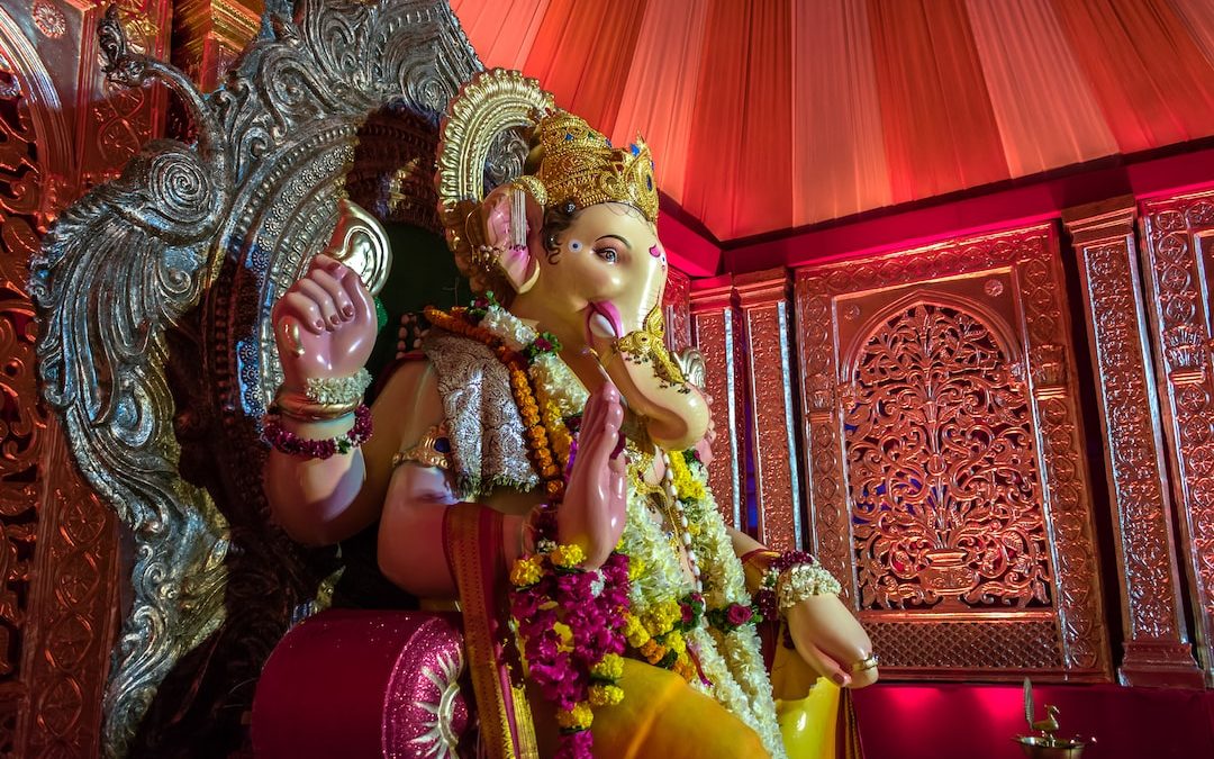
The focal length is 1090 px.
[INFO] distance between the beaded bracelet near x=318, y=445 and the white flower garland near x=663, y=563 (meters): 0.81
[INFO] the golden crown near x=549, y=162 measured width (meters): 0.57
[INFO] proximity winner the flower garland near x=517, y=388 vs the beaded bracelet near x=318, y=445: beaded bracelet
[INFO] length of the beaded bracelet near x=318, y=445 (meters): 0.22
[INFO] estimated depth of the white flower garland near x=663, y=563 (meters): 2.49
